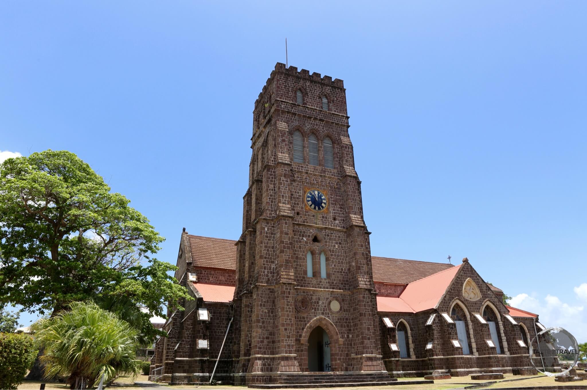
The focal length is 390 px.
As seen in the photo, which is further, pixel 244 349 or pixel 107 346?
pixel 244 349

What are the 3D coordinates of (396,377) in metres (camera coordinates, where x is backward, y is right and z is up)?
(-28.25, 7.50, -13.25)

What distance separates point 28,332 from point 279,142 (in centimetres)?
1846

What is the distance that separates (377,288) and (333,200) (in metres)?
13.1

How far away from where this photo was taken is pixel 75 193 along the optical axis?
22.3 m

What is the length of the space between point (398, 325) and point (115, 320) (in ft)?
76.3

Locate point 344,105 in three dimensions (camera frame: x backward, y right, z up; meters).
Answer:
(-32.81, 4.29, 7.57)

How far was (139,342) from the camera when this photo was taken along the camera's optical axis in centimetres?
2091

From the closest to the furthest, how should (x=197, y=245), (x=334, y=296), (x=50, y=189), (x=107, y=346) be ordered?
(x=107, y=346) → (x=50, y=189) → (x=334, y=296) → (x=197, y=245)

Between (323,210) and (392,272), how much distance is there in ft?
51.2

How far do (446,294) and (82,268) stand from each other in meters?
26.3

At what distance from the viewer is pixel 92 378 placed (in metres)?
15.1

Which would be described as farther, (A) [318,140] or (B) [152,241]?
(A) [318,140]

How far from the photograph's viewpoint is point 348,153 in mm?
30656

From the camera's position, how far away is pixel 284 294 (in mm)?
23812

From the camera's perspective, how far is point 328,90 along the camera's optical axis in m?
32.8

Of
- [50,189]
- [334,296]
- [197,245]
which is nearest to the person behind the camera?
[50,189]

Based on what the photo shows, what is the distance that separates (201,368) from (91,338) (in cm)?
1168

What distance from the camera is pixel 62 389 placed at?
15.8 meters

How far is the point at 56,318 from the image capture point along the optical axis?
15430mm

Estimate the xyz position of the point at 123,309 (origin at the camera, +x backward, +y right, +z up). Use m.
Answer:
(-21.20, -9.26, -6.25)

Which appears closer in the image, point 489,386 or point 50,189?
point 489,386

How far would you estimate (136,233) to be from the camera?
962 inches
